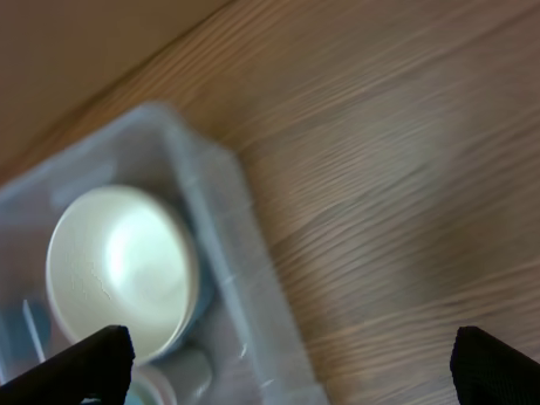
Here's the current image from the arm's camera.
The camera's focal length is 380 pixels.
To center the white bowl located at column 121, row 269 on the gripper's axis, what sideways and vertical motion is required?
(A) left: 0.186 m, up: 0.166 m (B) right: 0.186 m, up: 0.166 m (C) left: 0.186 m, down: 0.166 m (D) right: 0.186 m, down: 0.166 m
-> C
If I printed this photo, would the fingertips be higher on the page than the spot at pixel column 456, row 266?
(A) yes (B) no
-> B
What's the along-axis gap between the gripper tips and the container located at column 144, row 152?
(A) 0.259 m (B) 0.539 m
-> A
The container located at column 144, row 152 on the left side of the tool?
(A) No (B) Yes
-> B
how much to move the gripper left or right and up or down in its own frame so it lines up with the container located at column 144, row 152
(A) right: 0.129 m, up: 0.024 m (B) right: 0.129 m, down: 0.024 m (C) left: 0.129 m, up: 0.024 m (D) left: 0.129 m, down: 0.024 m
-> D
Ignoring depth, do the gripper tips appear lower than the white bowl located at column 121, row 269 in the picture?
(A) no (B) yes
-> B
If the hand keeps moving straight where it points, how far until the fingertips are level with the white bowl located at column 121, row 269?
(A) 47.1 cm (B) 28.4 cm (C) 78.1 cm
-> B
